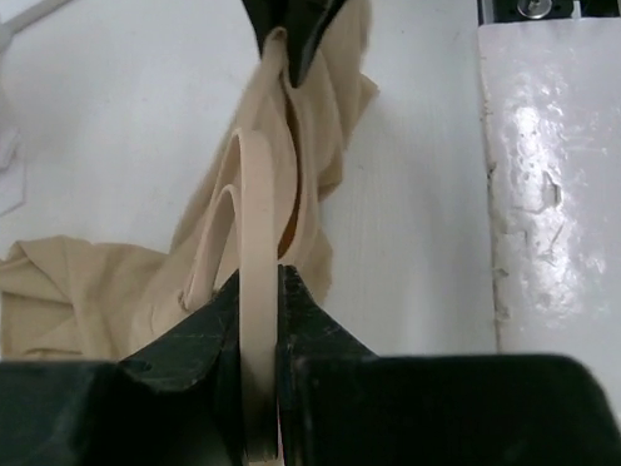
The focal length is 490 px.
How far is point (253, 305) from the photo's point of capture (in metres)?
0.097

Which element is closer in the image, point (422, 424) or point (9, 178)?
point (422, 424)

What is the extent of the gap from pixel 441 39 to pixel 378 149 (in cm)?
13.1

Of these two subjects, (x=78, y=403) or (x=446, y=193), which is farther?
(x=446, y=193)

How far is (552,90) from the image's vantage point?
1.507ft

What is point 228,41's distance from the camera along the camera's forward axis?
52.0 centimetres

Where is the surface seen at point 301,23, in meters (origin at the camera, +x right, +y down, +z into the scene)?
(-0.004, -0.092, 0.212)

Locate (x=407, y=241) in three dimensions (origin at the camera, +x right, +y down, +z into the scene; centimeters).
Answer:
(8.8, 0.7, 45.0)

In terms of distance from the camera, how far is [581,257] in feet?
1.399

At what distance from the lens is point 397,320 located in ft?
1.434

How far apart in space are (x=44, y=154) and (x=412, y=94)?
0.398 meters

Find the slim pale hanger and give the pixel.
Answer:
[254,216]

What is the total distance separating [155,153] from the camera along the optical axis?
504 mm

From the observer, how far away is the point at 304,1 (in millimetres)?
199

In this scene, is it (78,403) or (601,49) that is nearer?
(78,403)

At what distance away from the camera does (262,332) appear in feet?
0.311

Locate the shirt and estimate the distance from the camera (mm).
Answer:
(70,291), 460 mm

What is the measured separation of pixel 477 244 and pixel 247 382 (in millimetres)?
381

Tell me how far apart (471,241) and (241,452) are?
1.261 ft
